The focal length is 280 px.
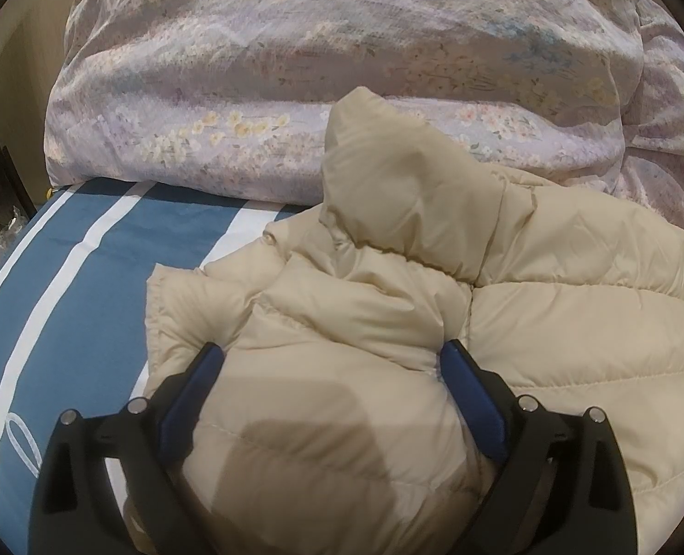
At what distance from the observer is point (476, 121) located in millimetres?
134

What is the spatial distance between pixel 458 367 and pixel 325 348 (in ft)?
0.15

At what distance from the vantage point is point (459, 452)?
69mm

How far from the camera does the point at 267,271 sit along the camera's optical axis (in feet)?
0.39

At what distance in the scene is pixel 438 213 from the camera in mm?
97

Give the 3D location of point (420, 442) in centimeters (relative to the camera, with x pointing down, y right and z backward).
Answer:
(4.9, 2.3, -7.1)

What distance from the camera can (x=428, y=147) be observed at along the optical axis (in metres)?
0.09

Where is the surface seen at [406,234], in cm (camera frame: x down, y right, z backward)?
(-1.6, 2.4, -10.1)

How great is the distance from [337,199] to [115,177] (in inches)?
8.45

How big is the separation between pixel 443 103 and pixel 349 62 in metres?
0.06

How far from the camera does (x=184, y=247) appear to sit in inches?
6.21

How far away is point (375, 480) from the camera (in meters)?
0.06

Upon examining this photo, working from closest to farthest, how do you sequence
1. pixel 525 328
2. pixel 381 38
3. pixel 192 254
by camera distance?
pixel 525 328
pixel 381 38
pixel 192 254

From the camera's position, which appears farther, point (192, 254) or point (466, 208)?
point (192, 254)

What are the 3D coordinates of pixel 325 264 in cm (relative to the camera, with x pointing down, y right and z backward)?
(-0.5, -0.6, -10.8)

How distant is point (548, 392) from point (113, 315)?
210mm

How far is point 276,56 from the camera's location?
5.01 inches

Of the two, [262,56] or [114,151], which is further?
[114,151]

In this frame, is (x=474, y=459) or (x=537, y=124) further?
(x=537, y=124)

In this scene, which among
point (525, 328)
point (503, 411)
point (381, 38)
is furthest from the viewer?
point (381, 38)

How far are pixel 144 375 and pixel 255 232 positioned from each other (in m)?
0.11

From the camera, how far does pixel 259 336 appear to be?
0.10 m

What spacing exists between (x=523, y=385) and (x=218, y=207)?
0.662ft
